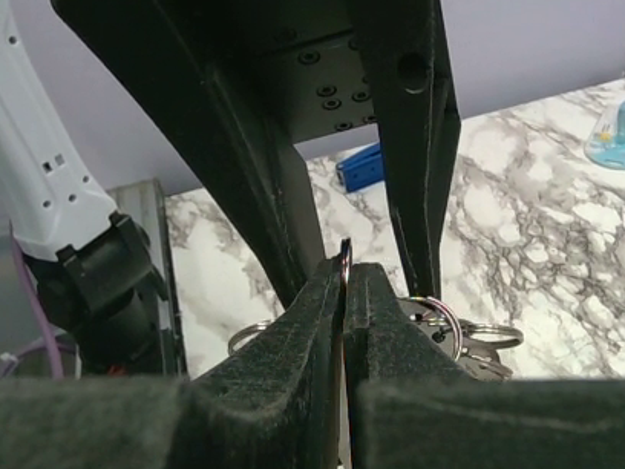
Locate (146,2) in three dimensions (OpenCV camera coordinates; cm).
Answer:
(-3.5, -4.8, 12.7)

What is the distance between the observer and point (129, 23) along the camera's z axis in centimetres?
13.0

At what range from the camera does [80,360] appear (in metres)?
0.576

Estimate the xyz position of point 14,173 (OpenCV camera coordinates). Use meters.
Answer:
(-0.205, -0.043, 0.437)

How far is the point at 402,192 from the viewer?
152mm

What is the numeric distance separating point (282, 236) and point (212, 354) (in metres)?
0.430

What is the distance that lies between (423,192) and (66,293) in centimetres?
39.8

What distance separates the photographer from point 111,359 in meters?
0.555

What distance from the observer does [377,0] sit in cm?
12.6

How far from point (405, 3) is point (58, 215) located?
39.2 centimetres

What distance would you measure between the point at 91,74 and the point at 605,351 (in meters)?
0.626

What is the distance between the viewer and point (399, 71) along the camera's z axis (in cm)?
13.9

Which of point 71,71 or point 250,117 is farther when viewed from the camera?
point 71,71

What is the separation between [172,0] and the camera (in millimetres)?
134

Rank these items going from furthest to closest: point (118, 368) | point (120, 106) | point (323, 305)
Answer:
point (120, 106)
point (118, 368)
point (323, 305)

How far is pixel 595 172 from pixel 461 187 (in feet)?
0.539

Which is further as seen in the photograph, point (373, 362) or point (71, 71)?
point (71, 71)

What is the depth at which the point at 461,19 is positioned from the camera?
0.791 meters

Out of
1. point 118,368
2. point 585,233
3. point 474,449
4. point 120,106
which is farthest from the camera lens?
point 120,106

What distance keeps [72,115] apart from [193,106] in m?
0.662

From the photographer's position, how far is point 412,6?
0.127m

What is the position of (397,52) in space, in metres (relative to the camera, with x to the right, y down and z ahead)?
(0.019, -0.042, 0.135)

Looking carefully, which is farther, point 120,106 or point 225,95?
point 120,106
